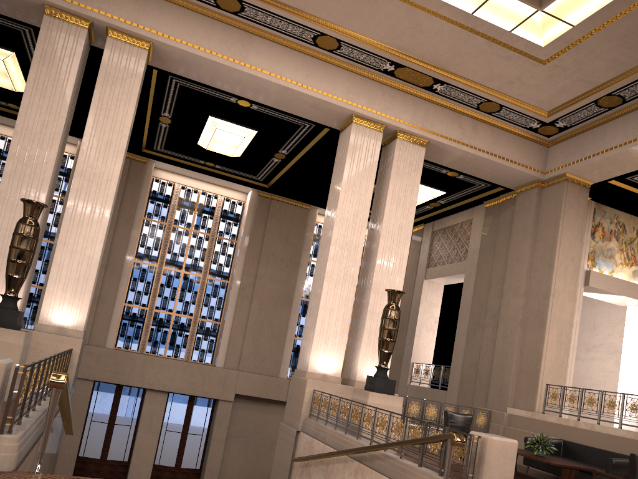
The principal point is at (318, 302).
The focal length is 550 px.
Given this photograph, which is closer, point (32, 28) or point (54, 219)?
point (32, 28)

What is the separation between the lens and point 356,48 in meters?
10.4

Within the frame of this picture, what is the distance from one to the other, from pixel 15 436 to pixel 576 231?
11.6 metres

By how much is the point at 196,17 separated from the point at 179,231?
7965 mm

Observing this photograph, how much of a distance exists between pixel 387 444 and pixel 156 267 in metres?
12.0

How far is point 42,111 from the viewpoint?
9.17 meters

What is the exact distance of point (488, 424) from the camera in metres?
12.1

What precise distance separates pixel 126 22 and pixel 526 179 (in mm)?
9048

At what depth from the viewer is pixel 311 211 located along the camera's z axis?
18017 millimetres

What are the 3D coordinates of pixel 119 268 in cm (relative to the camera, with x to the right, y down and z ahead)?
(-574, -98, 1582)

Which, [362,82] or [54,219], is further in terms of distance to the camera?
[54,219]

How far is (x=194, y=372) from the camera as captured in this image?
16.0 metres

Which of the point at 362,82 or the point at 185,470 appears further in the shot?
the point at 185,470

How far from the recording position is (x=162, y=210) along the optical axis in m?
16.9

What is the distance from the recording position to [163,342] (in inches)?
659

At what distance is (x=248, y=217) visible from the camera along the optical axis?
17.3 m

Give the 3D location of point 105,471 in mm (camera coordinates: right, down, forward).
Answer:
(-6031, 4761, 15514)

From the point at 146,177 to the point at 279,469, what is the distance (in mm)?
9975

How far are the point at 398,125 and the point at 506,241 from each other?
4307mm

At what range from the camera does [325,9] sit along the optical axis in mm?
9576

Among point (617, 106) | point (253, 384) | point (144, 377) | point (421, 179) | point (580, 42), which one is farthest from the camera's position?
point (253, 384)

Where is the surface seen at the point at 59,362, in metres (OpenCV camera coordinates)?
(-3.37, 0.77, 7.14)

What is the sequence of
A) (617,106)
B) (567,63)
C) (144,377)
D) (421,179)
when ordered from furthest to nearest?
(144,377)
(421,179)
(617,106)
(567,63)
